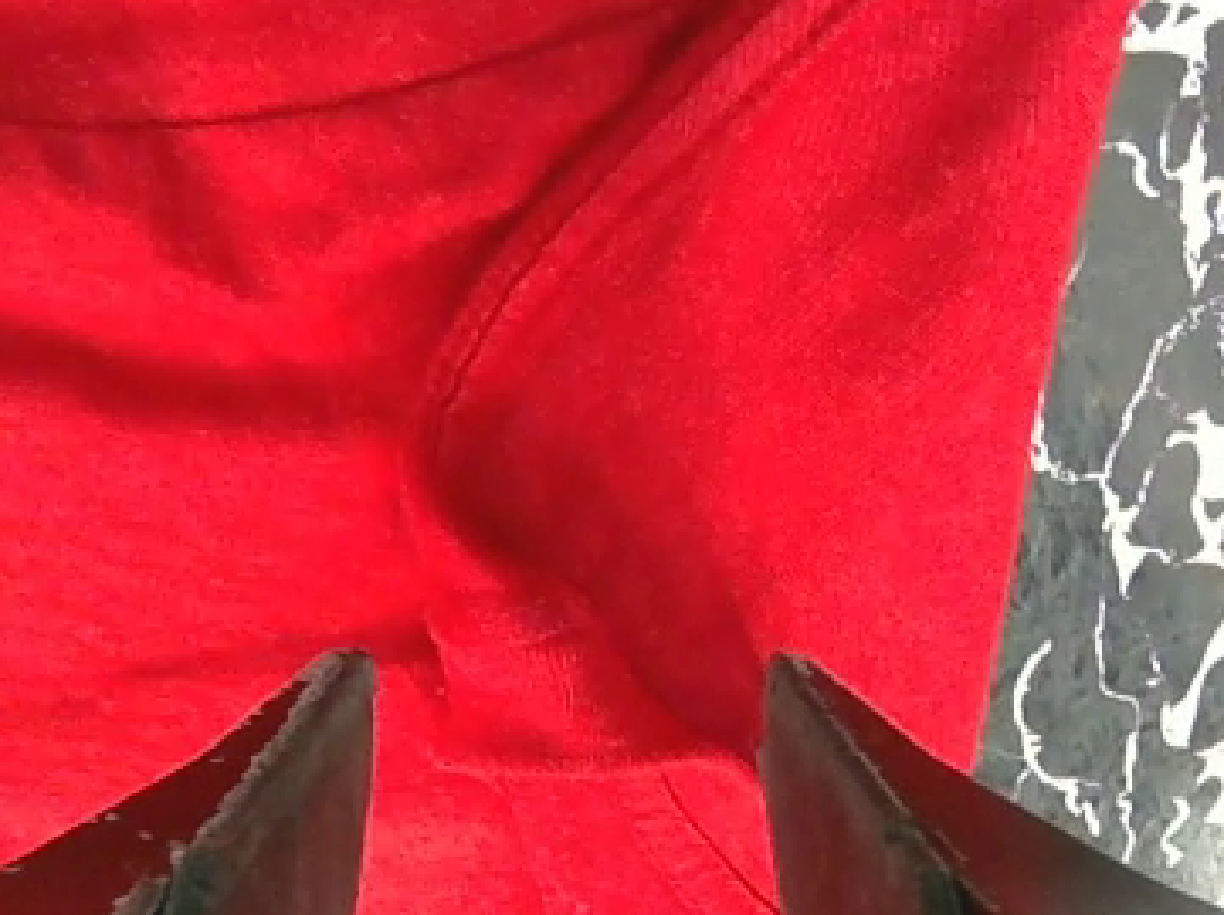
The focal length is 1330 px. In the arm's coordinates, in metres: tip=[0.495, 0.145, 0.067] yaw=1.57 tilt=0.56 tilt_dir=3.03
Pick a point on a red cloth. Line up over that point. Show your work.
Red cloth: pixel (161, 191)
Going straight down, the gripper lands at: (543, 550)
Offset right in the picture ≈ -0.049 m
Offset up in the picture ≈ 0.051 m
Picture right, in the arm's axes = (cos(yaw), sin(yaw)) = (cos(1.57), sin(1.57)) = (0.001, 1.000)
Picture up, in the arm's axes = (-sin(yaw), cos(yaw)) = (-1.000, 0.001)
Move = offset right × picture right + offset up × picture up = -0.049 × (0.001, 1.000) + 0.051 × (-1.000, 0.001) = (-0.051, -0.049) m
Target = tip + move = (0.495, 0.145) + (-0.051, -0.049) = (0.444, 0.096) m
Length of the move = √((-0.051)² + (-0.049)²) = 0.071 m
Lined up before the move (within 0.02 m)? 0.071 ≥ 0.02, so no
